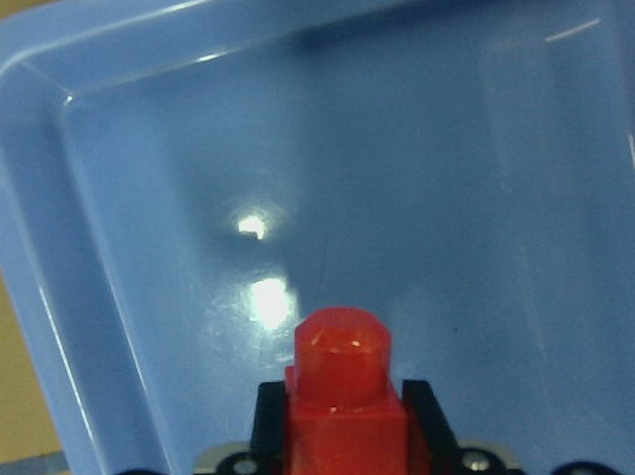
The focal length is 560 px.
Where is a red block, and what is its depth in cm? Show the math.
Location: (342, 406)
Edges: (289, 404), (402, 404)
Apparent size = 402 − 289 = 113 px
Physical size ≈ 2.9 cm
Distance from the camera = focal length × physical size ÷ apparent size = 560 × 2.9 ÷ 113 = 14.4 cm
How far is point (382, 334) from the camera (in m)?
0.149
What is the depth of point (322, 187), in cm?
22.0
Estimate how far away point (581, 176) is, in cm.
22.1
